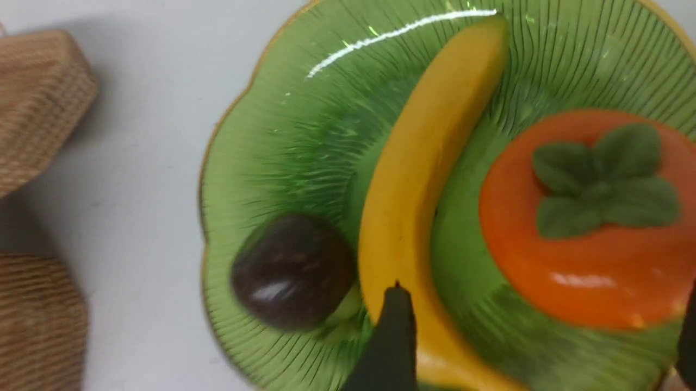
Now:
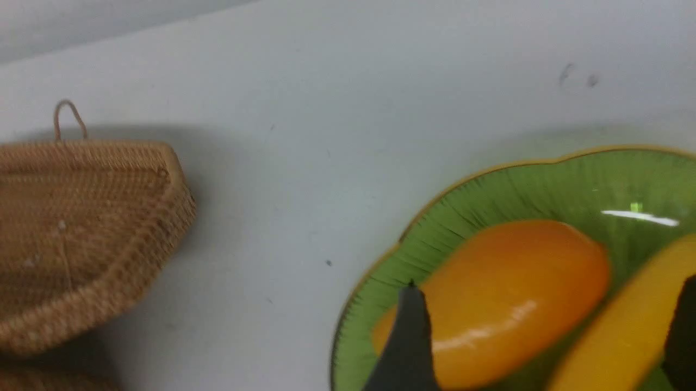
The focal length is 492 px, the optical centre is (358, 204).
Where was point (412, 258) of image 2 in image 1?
[266, 102]
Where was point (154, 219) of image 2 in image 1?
[41, 92]
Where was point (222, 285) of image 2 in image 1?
[128, 159]
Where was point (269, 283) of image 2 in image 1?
[166, 151]
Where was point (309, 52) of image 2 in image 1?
out of view
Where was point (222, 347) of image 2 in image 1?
[130, 212]
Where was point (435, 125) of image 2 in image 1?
out of view
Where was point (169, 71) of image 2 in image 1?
out of view
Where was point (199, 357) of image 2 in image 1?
[112, 223]
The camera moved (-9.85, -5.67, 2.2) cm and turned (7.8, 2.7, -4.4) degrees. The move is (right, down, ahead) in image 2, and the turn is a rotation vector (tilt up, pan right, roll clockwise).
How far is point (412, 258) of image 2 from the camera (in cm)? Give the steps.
In image 1: (266, 102)
Lens distortion: small
Corrected for the turn = (266, 102) rotated by (-7.8, -2.7, 4.4) degrees = (249, 162)
Shift in x = 249 - 412 = -163 px
Pixels from centre = 249 - 358 = -109 px
Depth = (focal length · move right - pixels from centre · move ahead) / shift = (492 · (-9.85) - (-109) · 2.2) / (-163) = (-4846.2 - (-239.8)) / (-163) = -4606.4 / (-163) = 28.3 cm
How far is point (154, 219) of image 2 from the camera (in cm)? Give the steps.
In image 1: (41, 92)
Lens distortion: small
Corrected for the turn = (41, 92) rotated by (-7.8, -2.7, 4.4) degrees = (23, 133)
Shift in x = 23 - 154 = -131 px
Pixels from centre = 23 - 358 = -335 px
Depth = (focal length · move right - pixels from centre · move ahead) / shift = (492 · (-9.85) - (-335) · 2.2) / (-131) = (-4846.2 - (-737)) / (-131) = -4109.2 / (-131) = 31.4 cm
